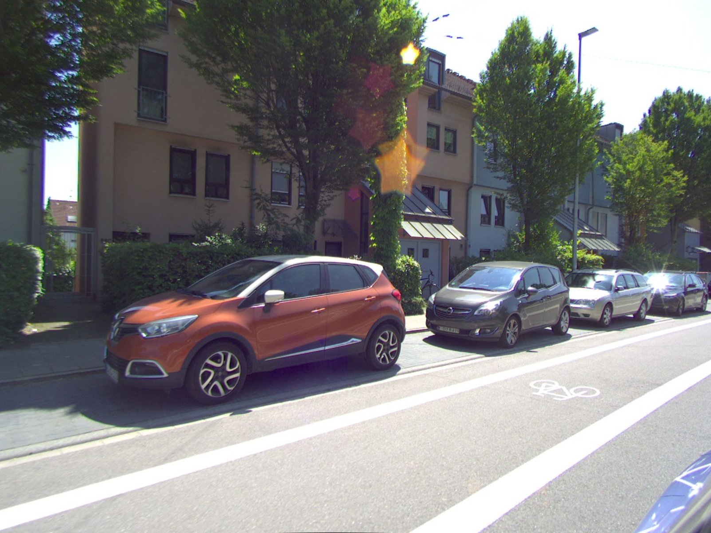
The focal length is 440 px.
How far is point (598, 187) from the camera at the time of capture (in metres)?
28.4

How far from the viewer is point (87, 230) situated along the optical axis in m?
12.5

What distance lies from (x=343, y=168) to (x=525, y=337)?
594 centimetres

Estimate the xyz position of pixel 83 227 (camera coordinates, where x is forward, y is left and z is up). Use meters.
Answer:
(12.49, 7.93, 1.11)

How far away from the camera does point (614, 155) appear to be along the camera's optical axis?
29647mm

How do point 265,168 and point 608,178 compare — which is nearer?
point 265,168

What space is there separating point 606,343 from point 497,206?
16753 mm

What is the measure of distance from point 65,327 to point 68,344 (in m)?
2.03

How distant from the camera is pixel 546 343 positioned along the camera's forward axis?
922cm

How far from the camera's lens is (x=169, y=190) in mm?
13625

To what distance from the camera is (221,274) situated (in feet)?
18.7

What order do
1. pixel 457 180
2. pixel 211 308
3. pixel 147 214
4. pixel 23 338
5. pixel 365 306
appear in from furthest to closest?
pixel 457 180, pixel 147 214, pixel 23 338, pixel 365 306, pixel 211 308

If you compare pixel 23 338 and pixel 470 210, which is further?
pixel 470 210

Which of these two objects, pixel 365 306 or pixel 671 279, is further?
pixel 671 279

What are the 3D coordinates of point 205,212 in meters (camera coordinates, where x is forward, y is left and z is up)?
(14.33, 4.94, 1.72)

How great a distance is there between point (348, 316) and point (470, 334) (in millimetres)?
3231

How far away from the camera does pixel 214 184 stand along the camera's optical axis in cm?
1454

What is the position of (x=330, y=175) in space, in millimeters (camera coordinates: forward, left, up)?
(11000, 636, 2195)

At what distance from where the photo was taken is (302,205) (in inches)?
448

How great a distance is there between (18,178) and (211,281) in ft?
30.3

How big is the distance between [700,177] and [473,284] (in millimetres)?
27305

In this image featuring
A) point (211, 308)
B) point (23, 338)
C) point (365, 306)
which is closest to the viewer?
point (211, 308)

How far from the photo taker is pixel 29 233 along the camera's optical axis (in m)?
11.2
